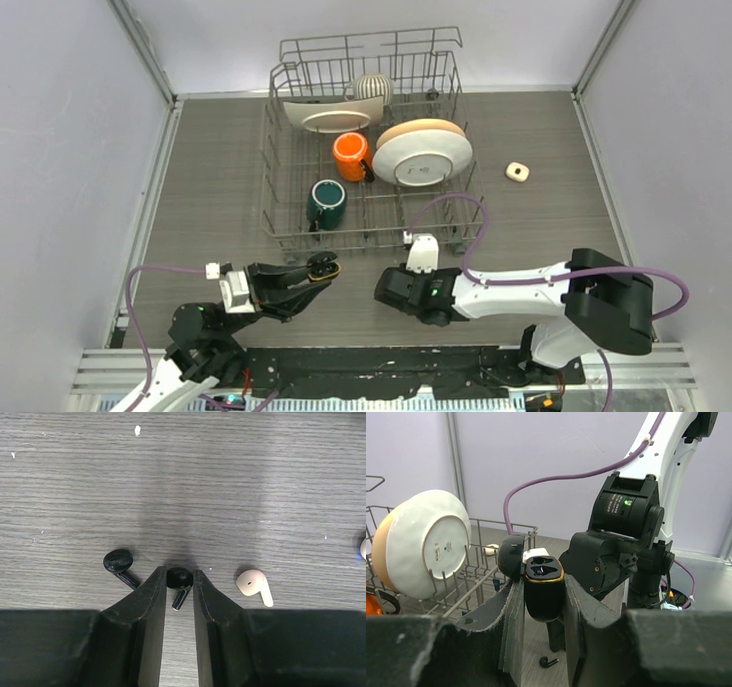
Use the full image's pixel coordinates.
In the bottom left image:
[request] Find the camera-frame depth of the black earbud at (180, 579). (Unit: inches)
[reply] Measured from the camera, the black earbud at (180, 579) is 5.7 in away.
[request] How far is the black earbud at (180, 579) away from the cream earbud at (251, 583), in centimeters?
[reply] Straight-line distance, the black earbud at (180, 579) to the cream earbud at (251, 583): 4.5 cm.
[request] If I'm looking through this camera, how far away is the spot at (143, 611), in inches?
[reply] The spot at (143, 611) is at a depth of 3.2 in.
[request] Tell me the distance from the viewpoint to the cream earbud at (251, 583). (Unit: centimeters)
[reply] The cream earbud at (251, 583) appears at a camera distance of 13.8 cm.
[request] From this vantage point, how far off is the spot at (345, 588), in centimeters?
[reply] From the lens, the spot at (345, 588) is about 14.9 cm away.
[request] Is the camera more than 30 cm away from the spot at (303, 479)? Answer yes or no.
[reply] no
